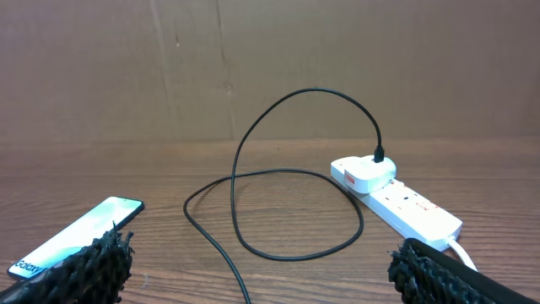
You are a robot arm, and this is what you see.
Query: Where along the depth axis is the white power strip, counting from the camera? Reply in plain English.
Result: The white power strip lies at roughly 322 mm from the camera.
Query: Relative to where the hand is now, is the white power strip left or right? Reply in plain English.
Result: With the gripper as reference, the white power strip sits to the right.
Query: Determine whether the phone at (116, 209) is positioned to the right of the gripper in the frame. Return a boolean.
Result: False
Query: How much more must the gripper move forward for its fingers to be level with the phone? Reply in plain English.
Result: Moving straight along its axis, the tool tip reaches the level of the phone after 270 mm.
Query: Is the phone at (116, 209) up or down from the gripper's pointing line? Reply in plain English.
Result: For pointing at the phone at (116, 209), the required vertical shift in the tool frame is down.
